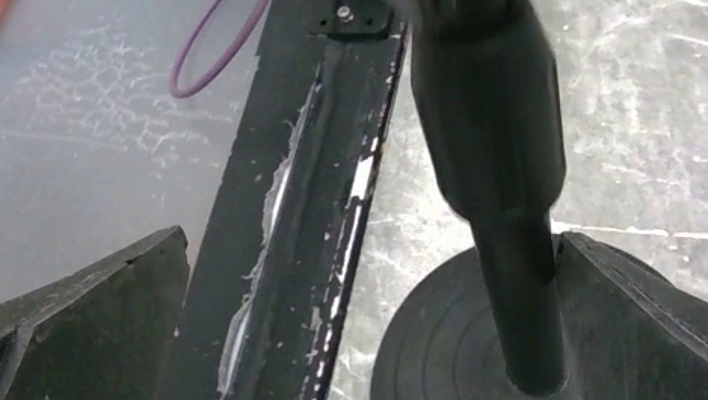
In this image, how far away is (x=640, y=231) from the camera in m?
0.382

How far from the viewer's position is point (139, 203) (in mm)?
526

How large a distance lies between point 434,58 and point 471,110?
11 millimetres

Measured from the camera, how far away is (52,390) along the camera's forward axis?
0.309 ft

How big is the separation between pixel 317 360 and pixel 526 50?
353 millimetres

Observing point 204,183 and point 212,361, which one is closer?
point 212,361

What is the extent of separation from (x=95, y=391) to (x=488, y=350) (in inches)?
4.76

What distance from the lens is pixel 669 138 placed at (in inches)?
15.62

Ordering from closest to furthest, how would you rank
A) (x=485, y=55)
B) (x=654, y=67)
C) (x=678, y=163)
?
(x=485, y=55) < (x=678, y=163) < (x=654, y=67)

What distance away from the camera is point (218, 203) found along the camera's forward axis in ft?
1.629

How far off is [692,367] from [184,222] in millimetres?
457

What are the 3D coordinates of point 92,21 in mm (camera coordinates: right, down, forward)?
(-252, -173, 639)

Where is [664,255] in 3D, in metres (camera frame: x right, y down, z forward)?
(0.181, 0.032, 0.372)

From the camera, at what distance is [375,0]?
0.513 m

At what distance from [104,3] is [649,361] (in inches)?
25.86

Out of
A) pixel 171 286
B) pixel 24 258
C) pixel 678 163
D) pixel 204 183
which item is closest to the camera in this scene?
pixel 171 286

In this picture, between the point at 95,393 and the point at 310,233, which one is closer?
the point at 95,393

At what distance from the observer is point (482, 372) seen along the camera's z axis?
0.193 metres

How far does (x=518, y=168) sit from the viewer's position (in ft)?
0.368

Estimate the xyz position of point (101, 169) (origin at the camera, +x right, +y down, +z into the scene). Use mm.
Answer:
(-209, -26, 555)

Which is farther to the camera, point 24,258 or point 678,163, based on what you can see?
point 24,258

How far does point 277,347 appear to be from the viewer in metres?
0.438

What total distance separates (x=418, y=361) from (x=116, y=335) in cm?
11.0
